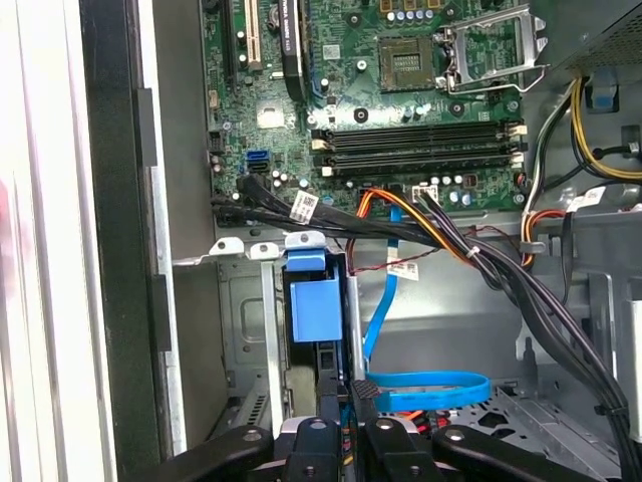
Is the point at (19, 302) or the point at (592, 390) the nearer one?
The point at (592, 390).

What is the depth value of the point at (614, 124)? Roughly is fine.
Approx. 32 cm.

Distance of the point at (28, 175) from camera < 20 cm? Return a boolean.
False

Which of the point at (571, 369) or the point at (306, 158) is the shorter distance from the camera?
The point at (571, 369).

If I'm looking through this camera, how far away is the point at (453, 152)? Roughly is fine.
Approx. 30 cm.

Can you measure the point at (28, 175) to the point at (614, 124)? Roughly is fine.
Approx. 49 cm.

